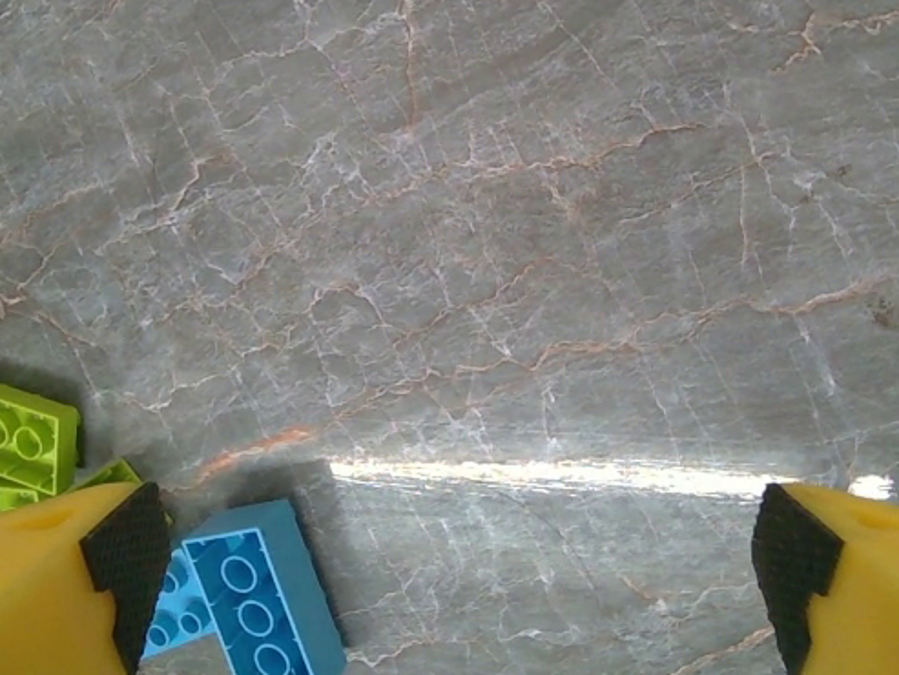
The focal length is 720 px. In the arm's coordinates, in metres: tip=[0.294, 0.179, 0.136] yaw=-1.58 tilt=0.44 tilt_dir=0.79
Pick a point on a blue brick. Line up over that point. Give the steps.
Blue brick: pixel (248, 553)
Going straight down, the gripper lands at: (590, 307)
Error right in the picture ≈ -0.105 m
Error up in the picture ≈ -0.085 m
Picture right, in the arm's axes = (cos(yaw), sin(yaw)) = (cos(-1.58), sin(-1.58)) = (-0.009, -1.000)
Picture up, in the arm's axes = (-sin(yaw), cos(yaw)) = (1.000, -0.009)
Move = error right × picture right + error up × picture up = -0.105 × (-0.009, -1.000) + (-0.085) × (1.000, -0.009) = (-0.084, 0.106) m
Goal = tip + move = (0.294, 0.179) + (-0.084, 0.106) = (0.210, 0.285) m
Length of the move = √((-0.084)² + 0.106²) = 0.135 m
Lined up to begin with (within 0.02 m)? 0.135 ≥ 0.02, so no
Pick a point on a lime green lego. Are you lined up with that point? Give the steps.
Lime green lego: pixel (17, 435)
Going straight down, the gripper lands at: (590, 307)
Error right in the picture ≈ -0.208 m
Error up in the picture ≈ -0.060 m
Picture right, in the arm's axes = (cos(yaw), sin(yaw)) = (cos(-1.58), sin(-1.58)) = (-0.009, -1.000)
Picture up, in the arm's axes = (-sin(yaw), cos(yaw)) = (1.000, -0.009)
Move = error right × picture right + error up × picture up = -0.208 × (-0.009, -1.000) + (-0.060) × (1.000, -0.009) = (-0.058, 0.209) m
Goal = tip + move = (0.294, 0.179) + (-0.058, 0.209) = (0.236, 0.388) m
Length of the move = √((-0.058)² + 0.209²) = 0.217 m
Lined up (within 0.02 m)? 0.217 ≥ 0.02, so no
